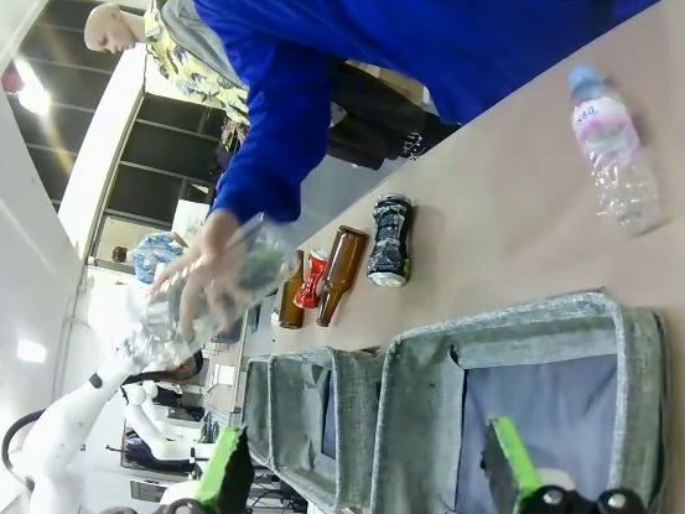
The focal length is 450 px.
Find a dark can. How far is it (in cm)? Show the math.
Position in the image: (389, 260)
Edge pixels: (387, 285), (391, 193)
Apparent size = √((391 − 387)² + (285 − 193)²) = 92 px
Actual size ≈ 13.8 cm
Distance = focal length × actual size ÷ apparent size = 450 × 13.8 ÷ 92 = 67.5 cm
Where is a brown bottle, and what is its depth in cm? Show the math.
Position in the image: (351, 242)
Edge pixels: (326, 326), (353, 229)
Apparent size = √((353 − 326)² + (326 − 229)²) = 101 px
Actual size ≈ 19.4 cm
Distance = focal length × actual size ÷ apparent size = 450 × 19.4 ÷ 101 = 86.4 cm
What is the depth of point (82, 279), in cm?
460.4
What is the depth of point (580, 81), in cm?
35.3
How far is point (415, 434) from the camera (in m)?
0.485
